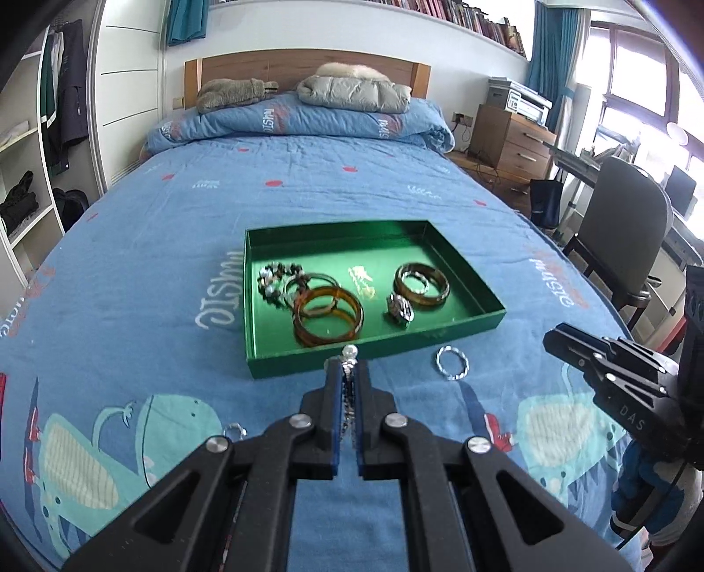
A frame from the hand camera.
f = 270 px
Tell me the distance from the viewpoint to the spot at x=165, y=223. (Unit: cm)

Close to 42.6 cm.

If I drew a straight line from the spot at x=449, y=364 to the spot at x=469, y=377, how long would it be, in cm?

Straight line: 2.7 cm.

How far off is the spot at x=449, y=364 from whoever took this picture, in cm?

Roughly 26.9 cm from the viewpoint.

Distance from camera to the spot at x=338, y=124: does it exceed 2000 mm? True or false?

false

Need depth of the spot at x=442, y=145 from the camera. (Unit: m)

The spot at x=442, y=145 sits about 1.223 m away.

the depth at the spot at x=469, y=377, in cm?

Maybe 25.9 cm.

